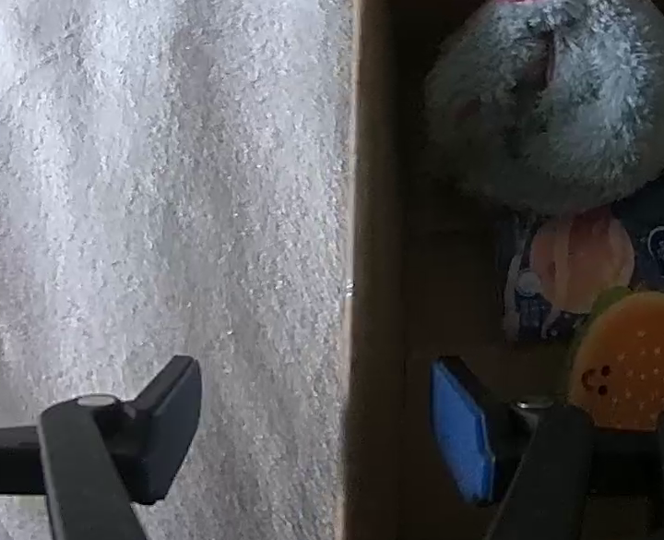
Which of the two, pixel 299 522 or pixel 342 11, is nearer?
pixel 299 522

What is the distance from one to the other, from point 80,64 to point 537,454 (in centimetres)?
32.9

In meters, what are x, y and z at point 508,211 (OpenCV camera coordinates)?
(0.060, -0.019, 0.226)

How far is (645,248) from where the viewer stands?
21.4cm

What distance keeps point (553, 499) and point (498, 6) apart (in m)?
0.155

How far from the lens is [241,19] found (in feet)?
1.070

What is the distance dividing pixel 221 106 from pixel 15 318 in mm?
140

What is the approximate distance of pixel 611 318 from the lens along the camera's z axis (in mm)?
195

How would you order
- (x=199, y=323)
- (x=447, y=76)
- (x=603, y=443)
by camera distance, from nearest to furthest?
(x=603, y=443) → (x=447, y=76) → (x=199, y=323)

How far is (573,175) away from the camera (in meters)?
0.190

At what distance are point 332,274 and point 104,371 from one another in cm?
10.4

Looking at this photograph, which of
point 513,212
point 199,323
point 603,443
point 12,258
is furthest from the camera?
point 12,258

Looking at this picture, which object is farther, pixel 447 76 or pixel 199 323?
pixel 199 323

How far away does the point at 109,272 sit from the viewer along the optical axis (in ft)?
0.950

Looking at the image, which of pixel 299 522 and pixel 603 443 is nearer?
pixel 603 443

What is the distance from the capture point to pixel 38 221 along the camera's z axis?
1.028 feet

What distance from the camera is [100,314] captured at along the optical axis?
285 mm

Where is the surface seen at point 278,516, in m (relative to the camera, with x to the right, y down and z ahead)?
(-0.019, 0.092, 0.244)

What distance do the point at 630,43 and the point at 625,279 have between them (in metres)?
0.081

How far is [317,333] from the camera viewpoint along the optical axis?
263mm

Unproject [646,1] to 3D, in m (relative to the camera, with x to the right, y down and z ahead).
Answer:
(0.097, -0.080, 0.182)

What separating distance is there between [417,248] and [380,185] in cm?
6.0

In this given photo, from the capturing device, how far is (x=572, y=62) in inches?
7.08
